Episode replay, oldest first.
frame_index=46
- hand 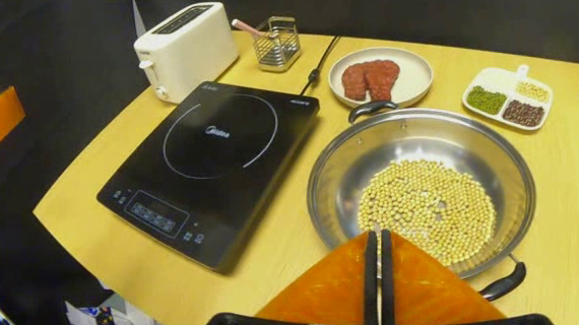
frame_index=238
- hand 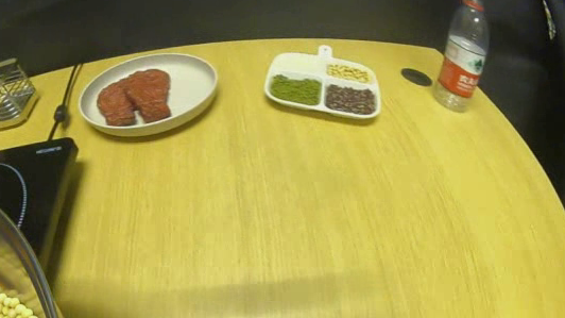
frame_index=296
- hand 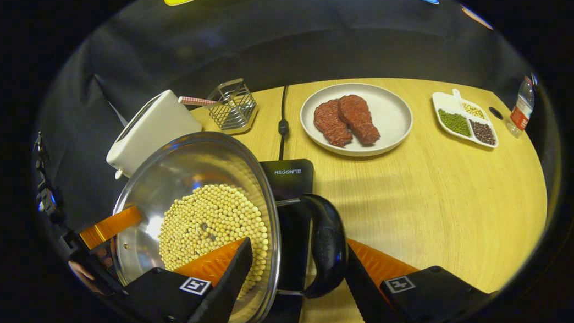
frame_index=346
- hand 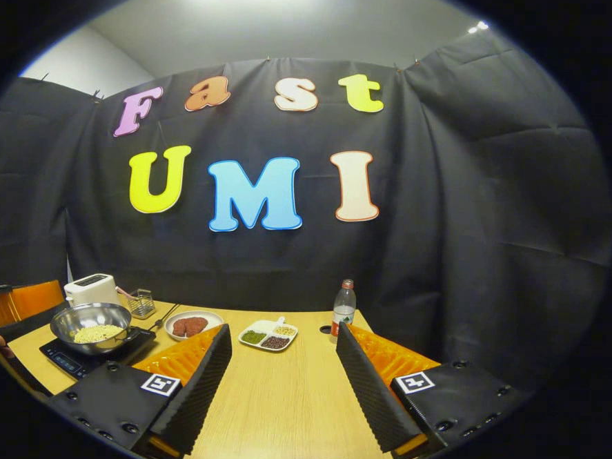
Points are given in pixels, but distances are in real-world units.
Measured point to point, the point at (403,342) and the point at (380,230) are 56.5 centimeters apart.
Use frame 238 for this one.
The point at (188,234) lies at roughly 31.1 centimeters from the camera.
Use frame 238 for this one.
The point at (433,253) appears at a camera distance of 31.1 centimeters.
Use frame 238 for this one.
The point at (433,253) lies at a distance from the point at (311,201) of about 14.2 centimeters.
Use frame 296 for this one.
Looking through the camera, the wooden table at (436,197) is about 17.8 centimeters away.
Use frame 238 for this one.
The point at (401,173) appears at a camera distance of 38.6 centimeters.
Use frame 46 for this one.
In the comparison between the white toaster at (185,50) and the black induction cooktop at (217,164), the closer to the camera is the black induction cooktop.
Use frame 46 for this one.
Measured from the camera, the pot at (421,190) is 42.8 centimeters away.
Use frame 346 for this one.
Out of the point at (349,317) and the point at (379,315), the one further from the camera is the point at (379,315).
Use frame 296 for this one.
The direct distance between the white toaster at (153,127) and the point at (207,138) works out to 20.6 centimeters.
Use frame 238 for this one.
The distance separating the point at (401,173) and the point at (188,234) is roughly 25.4 centimeters.
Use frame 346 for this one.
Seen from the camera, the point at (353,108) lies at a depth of 78.6 centimeters.
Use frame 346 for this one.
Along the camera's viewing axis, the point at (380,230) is 81.9 centimeters out.
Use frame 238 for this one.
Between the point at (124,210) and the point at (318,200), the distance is 20.5 centimeters.
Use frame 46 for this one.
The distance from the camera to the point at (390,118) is 43.4 centimeters.
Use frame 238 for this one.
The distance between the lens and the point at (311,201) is 34.8 centimeters.
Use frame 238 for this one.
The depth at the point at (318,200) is 35.0 centimeters.
